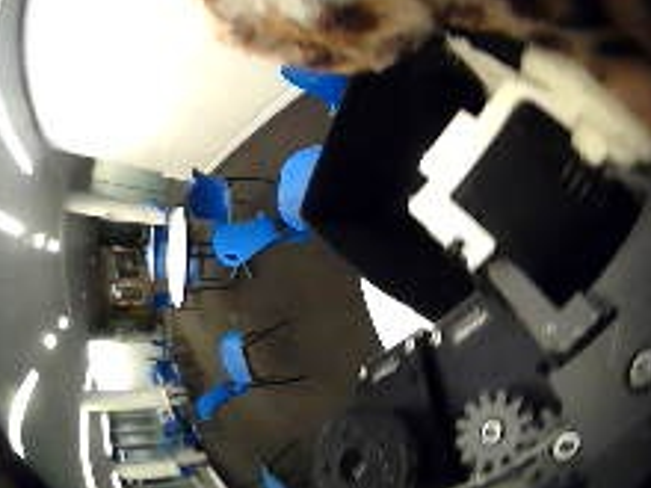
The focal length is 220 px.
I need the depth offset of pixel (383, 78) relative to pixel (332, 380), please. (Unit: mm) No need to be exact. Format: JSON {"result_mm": -1469}
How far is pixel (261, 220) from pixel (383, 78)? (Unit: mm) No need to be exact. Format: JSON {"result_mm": 947}
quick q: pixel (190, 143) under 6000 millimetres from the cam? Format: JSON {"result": true}
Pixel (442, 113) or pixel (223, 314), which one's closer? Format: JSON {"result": "pixel (442, 113)"}
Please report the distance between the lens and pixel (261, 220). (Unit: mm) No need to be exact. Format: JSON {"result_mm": 1065}
